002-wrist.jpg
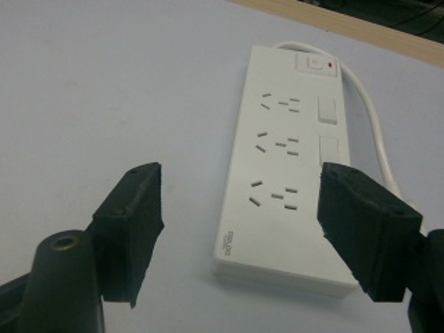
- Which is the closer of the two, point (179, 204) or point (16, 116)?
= point (179, 204)
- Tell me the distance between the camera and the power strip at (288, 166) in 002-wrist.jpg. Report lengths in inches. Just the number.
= 8.3
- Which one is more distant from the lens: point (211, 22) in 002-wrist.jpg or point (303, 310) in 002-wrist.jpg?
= point (211, 22) in 002-wrist.jpg
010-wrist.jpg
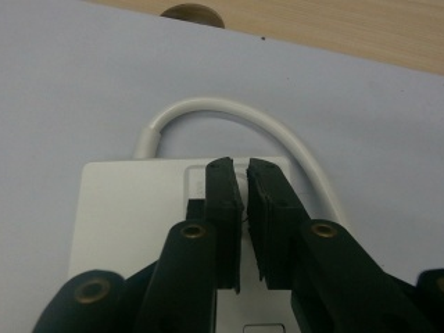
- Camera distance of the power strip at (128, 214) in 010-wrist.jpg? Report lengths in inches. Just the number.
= 4.5
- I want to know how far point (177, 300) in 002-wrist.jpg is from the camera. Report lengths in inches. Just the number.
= 7.2
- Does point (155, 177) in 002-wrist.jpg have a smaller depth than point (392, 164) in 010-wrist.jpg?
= Yes
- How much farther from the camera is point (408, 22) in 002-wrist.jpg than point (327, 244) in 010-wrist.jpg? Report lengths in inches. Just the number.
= 55.9
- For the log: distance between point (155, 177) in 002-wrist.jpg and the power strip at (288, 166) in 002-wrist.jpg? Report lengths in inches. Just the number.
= 5.4
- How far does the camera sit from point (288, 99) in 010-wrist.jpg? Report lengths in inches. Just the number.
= 6.3
